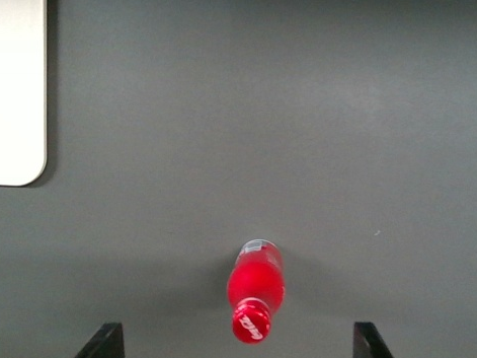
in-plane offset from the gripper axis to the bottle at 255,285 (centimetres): right: 0.6 and down: 4.5
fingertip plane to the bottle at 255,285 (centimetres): 17.1
